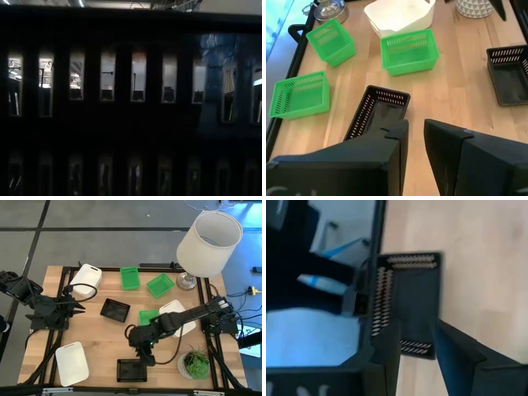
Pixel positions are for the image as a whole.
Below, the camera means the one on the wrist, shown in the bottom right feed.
Please say distance from gripper finger tip until the black basket at (410, 303). Roughly is fine.

21 centimetres

